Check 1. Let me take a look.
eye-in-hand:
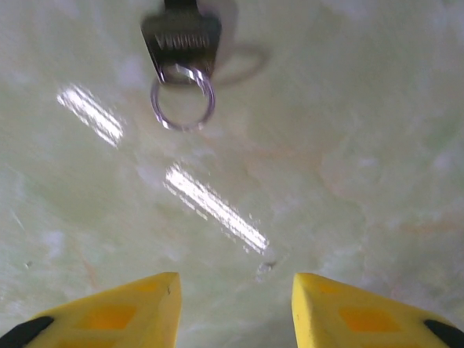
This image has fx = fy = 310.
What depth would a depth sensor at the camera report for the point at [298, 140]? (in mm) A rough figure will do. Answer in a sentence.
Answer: The distance between the camera and the point at [298, 140] comes out to 121 mm.
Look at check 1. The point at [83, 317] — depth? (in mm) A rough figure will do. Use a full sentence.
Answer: Looking through the camera, the point at [83, 317] is about 66 mm away.
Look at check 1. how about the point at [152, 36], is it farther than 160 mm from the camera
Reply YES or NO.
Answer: NO.
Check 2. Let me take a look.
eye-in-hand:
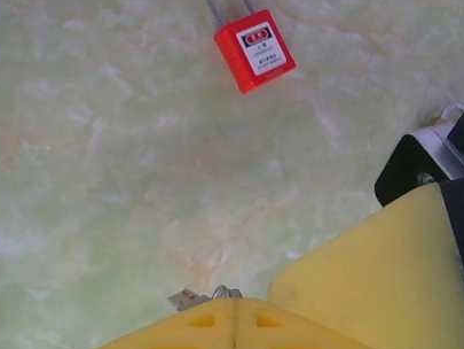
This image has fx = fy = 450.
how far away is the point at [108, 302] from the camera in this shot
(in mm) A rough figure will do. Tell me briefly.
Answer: The point at [108, 302] sits 264 mm from the camera.
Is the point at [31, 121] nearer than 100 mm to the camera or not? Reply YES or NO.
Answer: NO.
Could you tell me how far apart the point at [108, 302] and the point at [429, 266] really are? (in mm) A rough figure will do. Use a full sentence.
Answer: The real-world distance between the point at [108, 302] and the point at [429, 266] is approximately 223 mm.
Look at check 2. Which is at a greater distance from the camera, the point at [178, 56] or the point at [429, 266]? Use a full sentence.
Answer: Of the point at [178, 56] and the point at [429, 266], the one with the larger depth is the point at [178, 56].
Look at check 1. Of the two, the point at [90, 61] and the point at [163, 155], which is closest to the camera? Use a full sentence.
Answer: When the point at [90, 61] and the point at [163, 155] are compared by distance to the camera, the closer is the point at [90, 61].
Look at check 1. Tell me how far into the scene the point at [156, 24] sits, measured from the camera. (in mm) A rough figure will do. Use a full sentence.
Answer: The distance between the lens and the point at [156, 24] is 90 mm.
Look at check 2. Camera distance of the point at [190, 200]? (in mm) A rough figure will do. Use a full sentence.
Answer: The distance between the lens and the point at [190, 200] is 289 mm.
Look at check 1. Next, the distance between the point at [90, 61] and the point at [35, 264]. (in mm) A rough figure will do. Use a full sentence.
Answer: From the point at [90, 61] to the point at [35, 264] it is 103 mm.
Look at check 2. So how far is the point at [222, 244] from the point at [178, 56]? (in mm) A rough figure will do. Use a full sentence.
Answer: Measured in 3D, the distance from the point at [222, 244] to the point at [178, 56] is 126 mm.
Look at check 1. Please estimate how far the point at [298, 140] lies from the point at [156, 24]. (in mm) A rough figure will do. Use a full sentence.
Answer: The distance from the point at [298, 140] to the point at [156, 24] is 65 mm.
